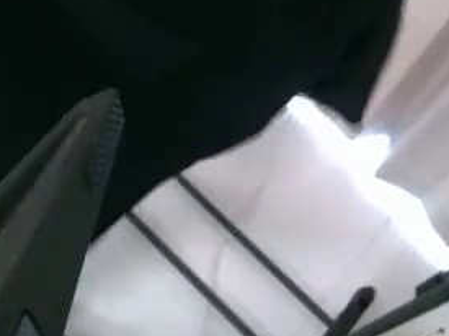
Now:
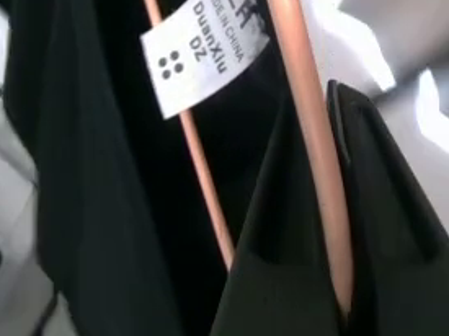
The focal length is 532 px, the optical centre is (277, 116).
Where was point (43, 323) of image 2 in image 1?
out of view
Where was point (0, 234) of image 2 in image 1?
out of view
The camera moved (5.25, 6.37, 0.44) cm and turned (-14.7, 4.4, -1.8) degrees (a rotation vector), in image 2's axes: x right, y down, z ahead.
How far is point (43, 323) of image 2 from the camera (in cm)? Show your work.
Same point in image 1: out of view, so can't triangulate
Depth: about 78.0 cm
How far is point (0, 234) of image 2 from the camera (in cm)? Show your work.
Same point in image 1: out of view, so can't triangulate
Depth: about 76.6 cm
